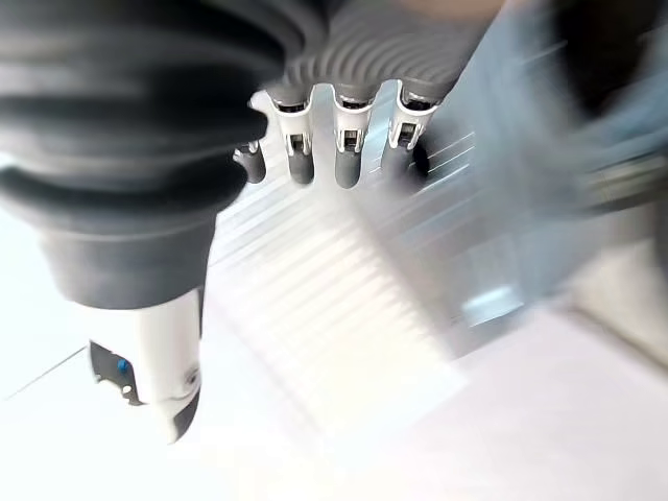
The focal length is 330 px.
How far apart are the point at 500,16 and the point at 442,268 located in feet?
0.581

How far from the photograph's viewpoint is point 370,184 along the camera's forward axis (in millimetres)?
239

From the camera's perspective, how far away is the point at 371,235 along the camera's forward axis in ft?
0.879

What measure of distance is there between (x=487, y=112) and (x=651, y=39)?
0.427ft

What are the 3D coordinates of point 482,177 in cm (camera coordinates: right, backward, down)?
(12.2, -24.5, -6.5)

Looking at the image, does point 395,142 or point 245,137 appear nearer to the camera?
point 245,137

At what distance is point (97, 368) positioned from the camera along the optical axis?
9.9cm

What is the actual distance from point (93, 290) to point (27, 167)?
2.4 centimetres

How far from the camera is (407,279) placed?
297 millimetres

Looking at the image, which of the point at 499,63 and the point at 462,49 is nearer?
the point at 462,49

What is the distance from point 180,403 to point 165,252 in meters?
0.066

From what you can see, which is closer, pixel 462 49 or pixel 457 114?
pixel 462 49

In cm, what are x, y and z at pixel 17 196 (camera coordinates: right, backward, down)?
(-4.3, -4.7, -1.0)

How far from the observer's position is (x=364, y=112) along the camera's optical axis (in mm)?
167

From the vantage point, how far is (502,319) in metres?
0.335

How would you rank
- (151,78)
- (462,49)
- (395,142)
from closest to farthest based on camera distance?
(151,78)
(462,49)
(395,142)

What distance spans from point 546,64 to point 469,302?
0.194 meters

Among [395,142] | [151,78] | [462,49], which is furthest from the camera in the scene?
[395,142]

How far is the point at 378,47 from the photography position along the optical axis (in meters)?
0.070

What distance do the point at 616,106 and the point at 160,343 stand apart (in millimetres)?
332

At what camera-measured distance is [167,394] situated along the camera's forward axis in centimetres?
10.0

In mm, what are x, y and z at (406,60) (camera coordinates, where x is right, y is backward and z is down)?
(21, -79, -49)

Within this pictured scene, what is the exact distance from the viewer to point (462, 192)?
0.816ft
